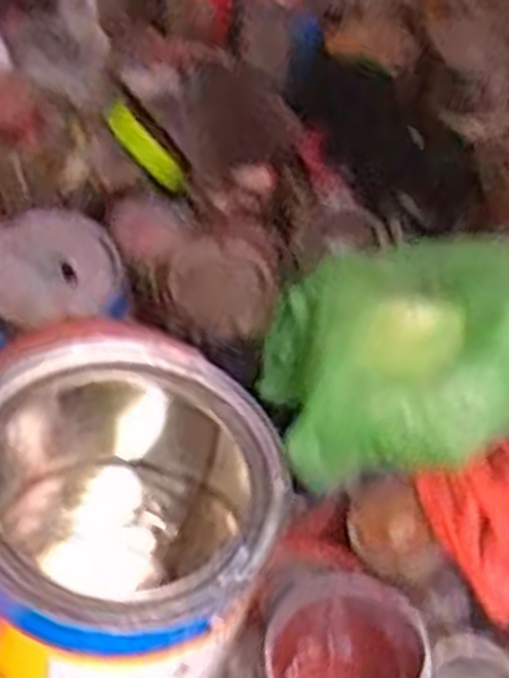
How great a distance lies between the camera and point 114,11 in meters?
1.017

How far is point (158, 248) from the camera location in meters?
0.770

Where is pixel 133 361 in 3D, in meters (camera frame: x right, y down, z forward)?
(-0.041, 0.008, 0.359)

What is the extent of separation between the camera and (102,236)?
0.733 m

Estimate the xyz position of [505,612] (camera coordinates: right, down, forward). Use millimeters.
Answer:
(146, 159, 575)

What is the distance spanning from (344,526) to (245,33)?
1.567ft

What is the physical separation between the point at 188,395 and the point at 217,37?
645 millimetres

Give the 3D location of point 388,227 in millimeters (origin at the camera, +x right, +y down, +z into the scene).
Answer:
(104, -85, 802)

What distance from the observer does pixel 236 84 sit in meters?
0.886

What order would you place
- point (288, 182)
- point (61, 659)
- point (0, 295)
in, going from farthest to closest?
point (288, 182) > point (0, 295) > point (61, 659)

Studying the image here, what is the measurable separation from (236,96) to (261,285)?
9.81 inches

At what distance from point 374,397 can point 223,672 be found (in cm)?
21.6

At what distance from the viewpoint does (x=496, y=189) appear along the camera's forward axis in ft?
2.827

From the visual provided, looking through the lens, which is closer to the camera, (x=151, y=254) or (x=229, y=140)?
(x=151, y=254)

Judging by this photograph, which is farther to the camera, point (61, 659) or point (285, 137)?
point (285, 137)

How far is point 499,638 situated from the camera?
0.574 m

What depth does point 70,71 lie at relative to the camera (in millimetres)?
981

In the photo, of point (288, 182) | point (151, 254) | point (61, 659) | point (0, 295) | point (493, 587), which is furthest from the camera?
point (288, 182)

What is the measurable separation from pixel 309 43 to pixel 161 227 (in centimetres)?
23.9

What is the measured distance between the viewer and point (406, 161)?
915 millimetres

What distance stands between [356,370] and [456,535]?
0.389ft

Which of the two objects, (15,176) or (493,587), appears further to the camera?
(15,176)

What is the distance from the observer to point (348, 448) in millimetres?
602
